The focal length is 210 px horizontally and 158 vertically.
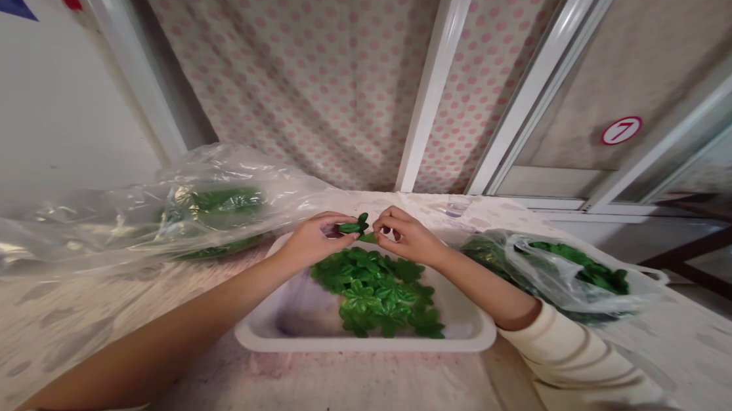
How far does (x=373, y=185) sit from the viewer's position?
0.91m

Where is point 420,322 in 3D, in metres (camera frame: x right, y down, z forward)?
(0.075, 0.215, 0.286)

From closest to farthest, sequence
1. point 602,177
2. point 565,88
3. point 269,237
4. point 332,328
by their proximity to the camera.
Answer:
point 332,328, point 269,237, point 565,88, point 602,177

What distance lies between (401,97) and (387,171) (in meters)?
0.32

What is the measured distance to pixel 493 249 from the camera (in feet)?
1.12

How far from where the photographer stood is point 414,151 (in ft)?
2.22

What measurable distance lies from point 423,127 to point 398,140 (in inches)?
5.19

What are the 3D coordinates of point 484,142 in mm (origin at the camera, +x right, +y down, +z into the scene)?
(434, -308, 779)

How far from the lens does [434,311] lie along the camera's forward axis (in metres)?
0.30

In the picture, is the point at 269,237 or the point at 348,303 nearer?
the point at 348,303

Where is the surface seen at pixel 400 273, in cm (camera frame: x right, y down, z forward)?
(5.9, 15.4, 35.3)

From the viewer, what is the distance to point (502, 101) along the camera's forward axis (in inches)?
26.97

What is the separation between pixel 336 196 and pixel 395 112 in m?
0.50

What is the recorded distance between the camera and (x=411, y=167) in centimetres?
71.4

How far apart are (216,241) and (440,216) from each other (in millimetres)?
533

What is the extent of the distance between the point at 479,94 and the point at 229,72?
754 mm

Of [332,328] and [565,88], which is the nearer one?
[332,328]

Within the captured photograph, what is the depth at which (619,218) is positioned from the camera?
988 millimetres

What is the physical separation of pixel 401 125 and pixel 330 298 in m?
0.71

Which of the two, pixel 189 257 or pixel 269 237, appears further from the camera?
pixel 269 237

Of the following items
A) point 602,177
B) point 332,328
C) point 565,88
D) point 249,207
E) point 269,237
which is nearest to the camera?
point 332,328

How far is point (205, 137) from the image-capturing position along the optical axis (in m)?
0.81

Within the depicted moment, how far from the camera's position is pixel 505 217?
635 millimetres
